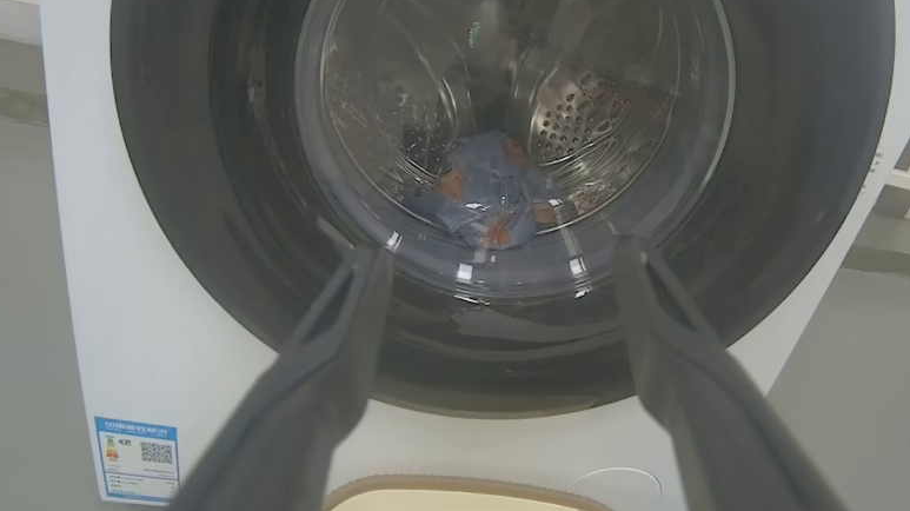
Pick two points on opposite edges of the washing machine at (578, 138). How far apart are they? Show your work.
Actual span ≈ 60.5 cm
Endpoints: (52, 138), (907, 138)
Span in pixels = 907 - 52 = 855 px
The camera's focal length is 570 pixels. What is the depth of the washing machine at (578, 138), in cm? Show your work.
Distance from the camera = focal length * actual span / span in pixels = 570 * 60.5 / 855 = 40.3 cm
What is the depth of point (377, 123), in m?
0.417
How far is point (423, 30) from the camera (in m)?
0.392
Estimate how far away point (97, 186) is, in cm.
38.1
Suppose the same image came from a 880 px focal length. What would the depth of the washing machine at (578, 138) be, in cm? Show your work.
Distance from the camera = focal length * actual span / span in pixels = 880 * 60.5 / 855 = 62.3 cm
